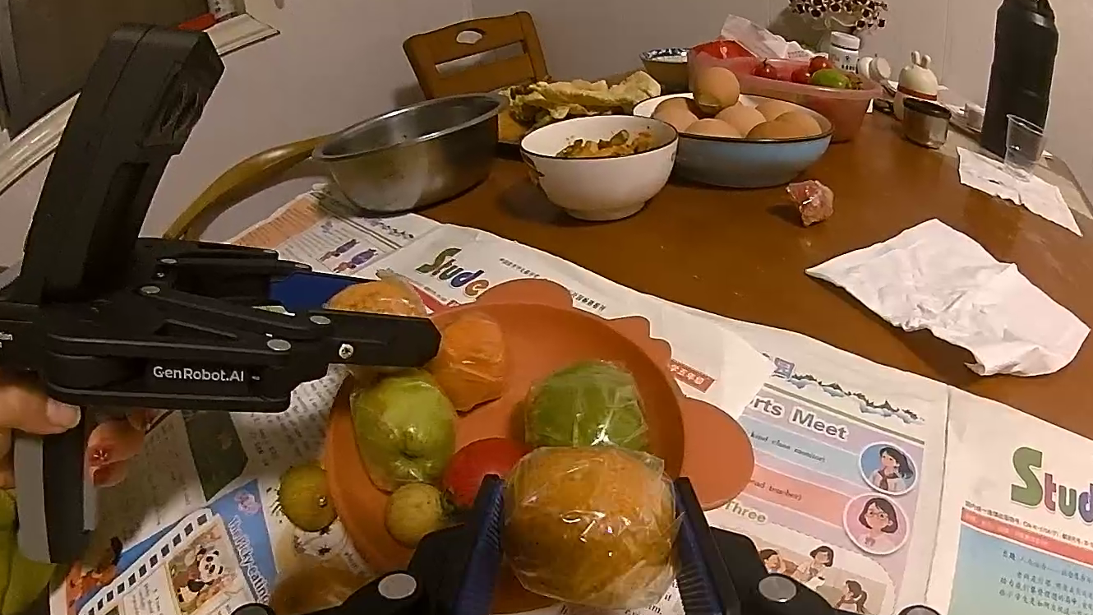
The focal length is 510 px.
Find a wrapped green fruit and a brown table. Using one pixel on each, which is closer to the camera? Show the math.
Wrapped green fruit: pixel (588, 405), depth ≈ 16.3 cm
Brown table: pixel (716, 245), depth ≈ 32.3 cm
Depths: 16.3 < 32.3
Closer: wrapped green fruit
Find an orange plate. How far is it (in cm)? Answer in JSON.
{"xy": [699, 459], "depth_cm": 16.3}
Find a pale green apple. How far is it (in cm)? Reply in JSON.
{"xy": [403, 430], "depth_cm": 17.2}
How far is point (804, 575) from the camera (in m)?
0.151
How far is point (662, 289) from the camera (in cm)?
28.7
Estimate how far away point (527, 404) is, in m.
0.180
